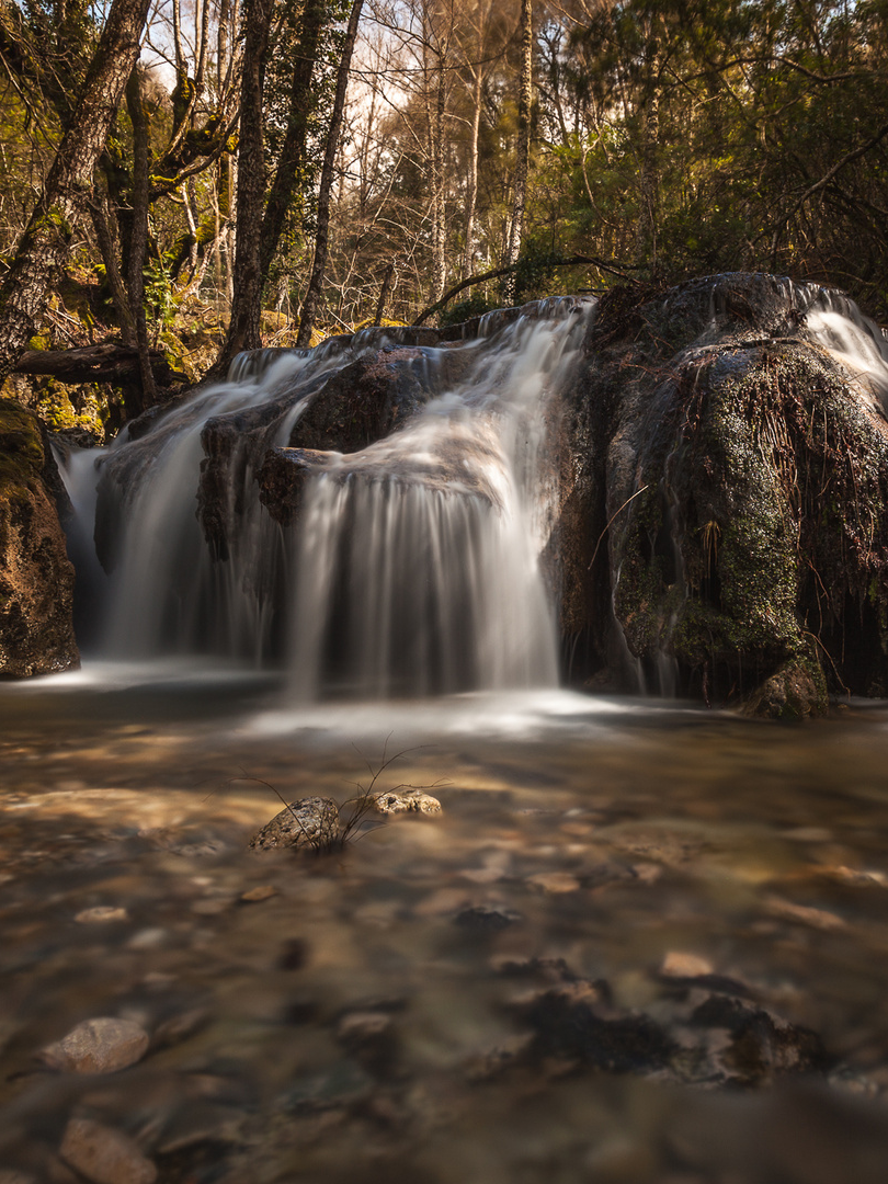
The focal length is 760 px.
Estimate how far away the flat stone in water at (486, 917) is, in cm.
197.8
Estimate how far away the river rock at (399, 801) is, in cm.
285.2
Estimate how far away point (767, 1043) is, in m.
1.467
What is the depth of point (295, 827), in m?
2.479
